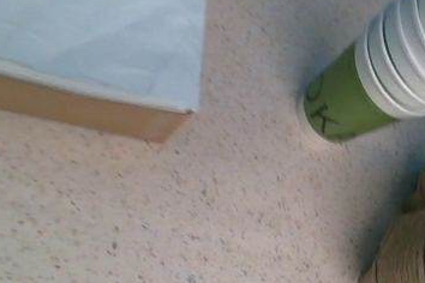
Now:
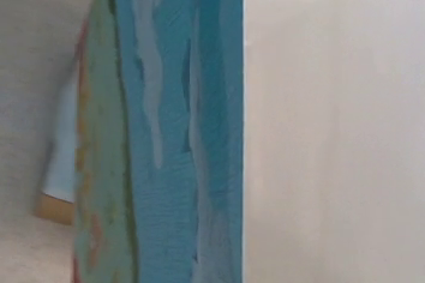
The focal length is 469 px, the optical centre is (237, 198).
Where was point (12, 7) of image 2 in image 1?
out of view
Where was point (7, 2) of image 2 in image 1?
out of view
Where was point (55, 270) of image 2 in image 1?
out of view
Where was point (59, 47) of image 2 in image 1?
out of view
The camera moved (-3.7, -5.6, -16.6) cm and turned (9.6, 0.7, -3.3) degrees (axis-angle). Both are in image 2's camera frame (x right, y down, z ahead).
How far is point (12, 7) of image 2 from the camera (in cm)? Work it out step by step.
Match in image 1: out of view, so can't triangulate
Depth: about 53.1 cm
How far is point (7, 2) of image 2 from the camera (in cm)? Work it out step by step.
Match in image 1: out of view, so can't triangulate
Depth: about 53.0 cm
